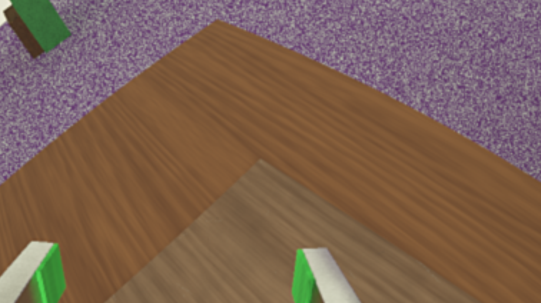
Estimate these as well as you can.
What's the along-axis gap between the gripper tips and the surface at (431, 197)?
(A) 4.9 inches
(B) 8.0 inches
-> B
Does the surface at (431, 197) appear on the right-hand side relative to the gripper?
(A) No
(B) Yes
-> B
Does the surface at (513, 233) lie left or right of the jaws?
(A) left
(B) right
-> B
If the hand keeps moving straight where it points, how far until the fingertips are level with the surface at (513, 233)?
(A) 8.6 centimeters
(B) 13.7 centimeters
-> B
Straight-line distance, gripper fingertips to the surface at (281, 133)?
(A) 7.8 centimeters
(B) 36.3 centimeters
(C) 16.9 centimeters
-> B
